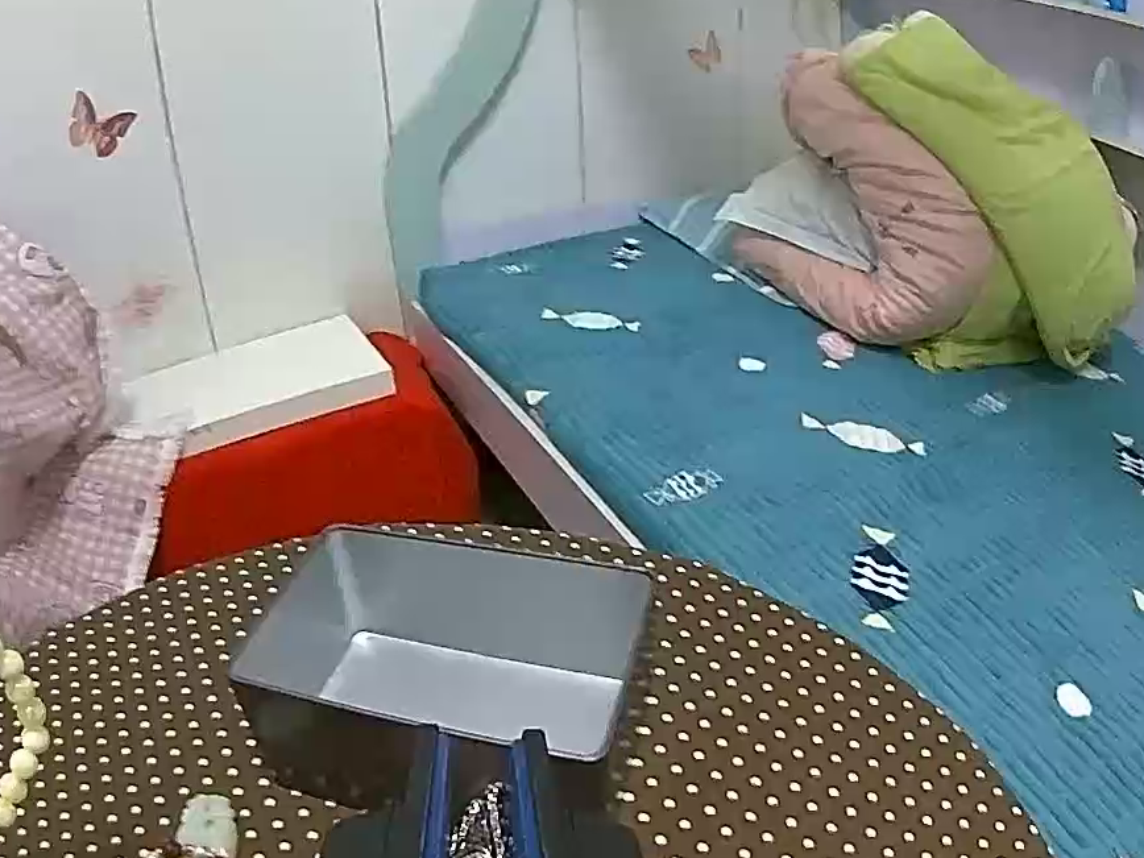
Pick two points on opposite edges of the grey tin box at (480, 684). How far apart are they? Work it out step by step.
Physical size ≈ 16.2 cm
Edge pixels: (238, 651), (622, 704)
Size in pixels = √((622 - 238)² + (704 - 651)²) = 388 px
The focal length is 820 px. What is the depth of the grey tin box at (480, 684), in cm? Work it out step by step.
Distance = focal length × physical size / size in pixels = 820 × 16.2 / 388 = 34.2 cm
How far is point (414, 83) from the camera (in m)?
1.335
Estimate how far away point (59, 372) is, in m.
1.087
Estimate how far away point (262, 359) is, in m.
1.432
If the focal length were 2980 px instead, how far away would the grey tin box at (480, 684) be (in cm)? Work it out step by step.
Distance = focal length × physical size / size in pixels = 2980 × 16.2 / 388 = 124.4 cm
